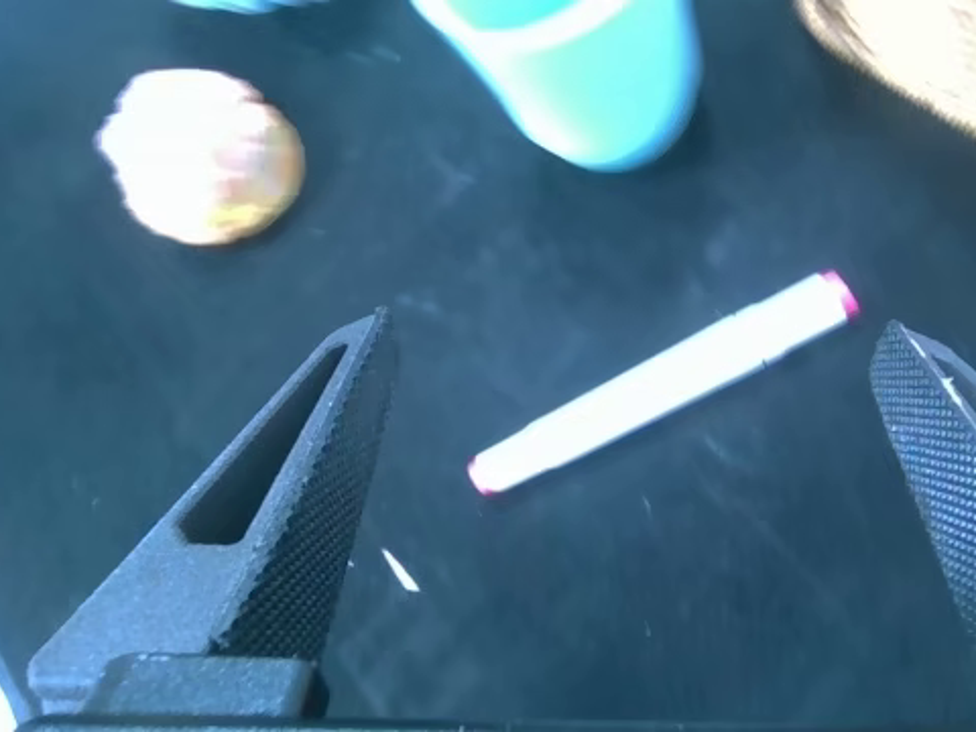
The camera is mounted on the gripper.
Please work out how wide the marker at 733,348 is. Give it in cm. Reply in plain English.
For the marker at 733,348, the width is 2.0 cm.
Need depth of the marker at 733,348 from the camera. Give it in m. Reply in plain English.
The marker at 733,348 appears at a camera distance of 0.238 m.
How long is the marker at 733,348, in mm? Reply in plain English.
Physically, the marker at 733,348 is about 155 mm in length.
